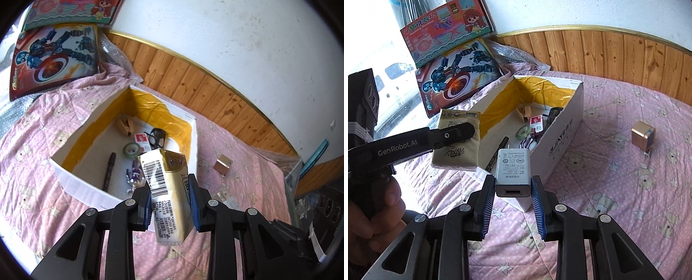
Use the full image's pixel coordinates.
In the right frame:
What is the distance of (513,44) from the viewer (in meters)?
0.714

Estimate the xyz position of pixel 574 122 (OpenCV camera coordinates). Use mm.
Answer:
(125, -41, 332)

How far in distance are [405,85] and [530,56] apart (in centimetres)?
425.4

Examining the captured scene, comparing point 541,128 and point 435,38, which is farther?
point 435,38

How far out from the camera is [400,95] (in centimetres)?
315.4

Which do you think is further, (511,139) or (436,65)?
(436,65)

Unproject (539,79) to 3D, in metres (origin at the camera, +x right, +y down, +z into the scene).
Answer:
(0.056, -0.172, 0.399)

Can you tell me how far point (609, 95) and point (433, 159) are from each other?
55.3cm

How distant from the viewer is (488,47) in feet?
2.299

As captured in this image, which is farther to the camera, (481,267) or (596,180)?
(596,180)

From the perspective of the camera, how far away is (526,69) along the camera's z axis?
28.37 inches

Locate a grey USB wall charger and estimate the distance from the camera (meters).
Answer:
[512, 170], 0.122 meters

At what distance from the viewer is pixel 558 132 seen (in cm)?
26.7

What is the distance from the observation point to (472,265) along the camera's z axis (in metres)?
0.203

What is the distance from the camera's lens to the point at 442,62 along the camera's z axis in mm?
663

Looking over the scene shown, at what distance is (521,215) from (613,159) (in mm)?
233

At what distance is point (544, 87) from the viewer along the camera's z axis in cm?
41.7

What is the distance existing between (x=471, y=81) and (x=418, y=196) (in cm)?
56.0
